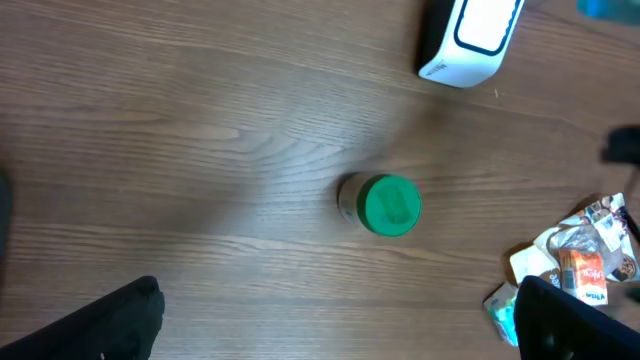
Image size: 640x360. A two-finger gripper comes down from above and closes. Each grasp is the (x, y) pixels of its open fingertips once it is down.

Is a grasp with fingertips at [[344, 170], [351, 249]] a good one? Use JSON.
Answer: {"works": false, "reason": "slips"}

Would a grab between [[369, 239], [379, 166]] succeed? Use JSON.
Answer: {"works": true}

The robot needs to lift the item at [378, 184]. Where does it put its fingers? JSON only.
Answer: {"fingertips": [[371, 240], [387, 167]]}

